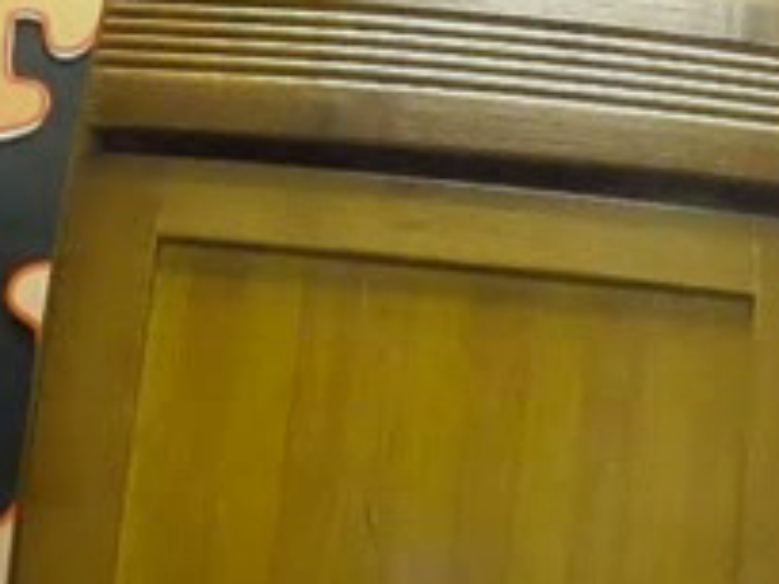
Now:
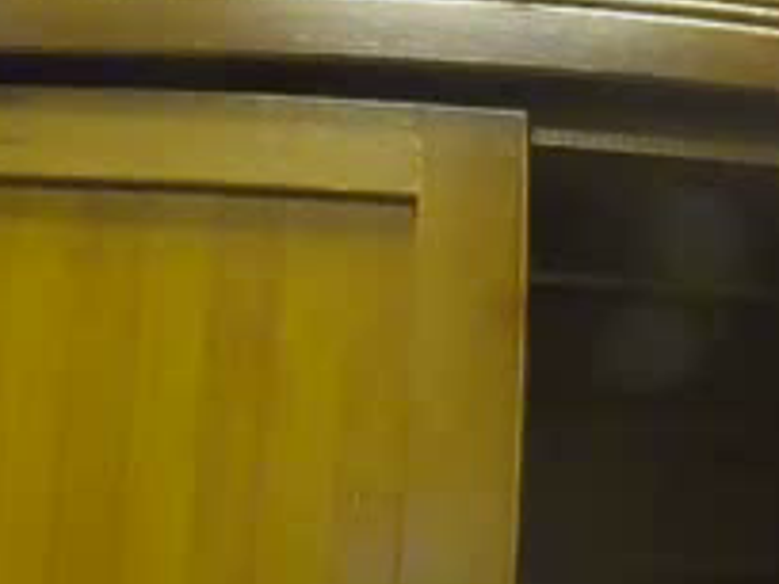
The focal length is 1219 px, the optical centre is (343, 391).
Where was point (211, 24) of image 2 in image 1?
[581, 135]
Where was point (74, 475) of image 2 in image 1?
[469, 519]
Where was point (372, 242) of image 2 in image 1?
[718, 331]
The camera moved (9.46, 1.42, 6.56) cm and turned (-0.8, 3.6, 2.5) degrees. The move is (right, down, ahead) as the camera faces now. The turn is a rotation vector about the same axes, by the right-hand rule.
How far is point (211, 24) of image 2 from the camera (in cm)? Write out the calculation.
Match in image 1: (581, 135)
Lens distortion: too large to triangulate
Depth ≈ 34.9 cm
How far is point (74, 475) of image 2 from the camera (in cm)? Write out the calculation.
Match in image 1: (469, 519)
Lens distortion: too large to triangulate
Depth ≈ 33.9 cm
